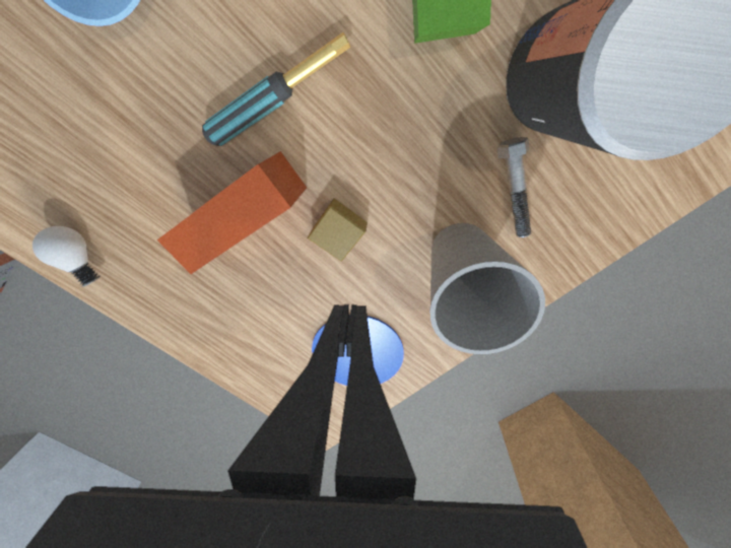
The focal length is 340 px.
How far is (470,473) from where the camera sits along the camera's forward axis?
152.1cm

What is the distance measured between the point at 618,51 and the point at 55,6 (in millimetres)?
307

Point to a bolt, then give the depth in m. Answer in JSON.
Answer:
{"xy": [517, 182], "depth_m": 0.249}

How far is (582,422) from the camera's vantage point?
4.126ft

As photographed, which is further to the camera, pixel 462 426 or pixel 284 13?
pixel 462 426

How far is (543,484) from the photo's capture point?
1.08 metres

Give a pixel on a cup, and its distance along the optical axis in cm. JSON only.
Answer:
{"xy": [480, 294], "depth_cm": 27.1}

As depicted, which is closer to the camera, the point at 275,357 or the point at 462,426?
the point at 275,357

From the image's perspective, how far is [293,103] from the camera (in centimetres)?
24.7

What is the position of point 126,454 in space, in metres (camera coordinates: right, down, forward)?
(-1.129, 0.851, 1.615)

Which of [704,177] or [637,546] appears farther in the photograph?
[637,546]

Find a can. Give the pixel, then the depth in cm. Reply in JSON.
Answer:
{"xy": [625, 75], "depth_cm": 13.5}

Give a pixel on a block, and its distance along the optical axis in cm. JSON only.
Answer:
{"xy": [337, 229], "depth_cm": 26.7}

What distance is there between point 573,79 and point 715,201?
1.13 m

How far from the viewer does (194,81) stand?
245mm

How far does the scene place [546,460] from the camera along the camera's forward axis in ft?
3.66

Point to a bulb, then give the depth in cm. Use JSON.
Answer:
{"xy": [65, 253], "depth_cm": 28.7}

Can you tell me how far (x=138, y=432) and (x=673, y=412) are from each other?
2182mm

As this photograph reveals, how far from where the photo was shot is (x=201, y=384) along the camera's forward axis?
1.35m

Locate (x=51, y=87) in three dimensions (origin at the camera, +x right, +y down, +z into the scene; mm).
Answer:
(-232, -137, 252)

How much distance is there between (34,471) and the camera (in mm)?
1477

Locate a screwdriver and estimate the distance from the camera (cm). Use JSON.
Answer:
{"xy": [267, 95], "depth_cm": 23.0}

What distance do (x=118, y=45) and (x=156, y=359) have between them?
1.33 m
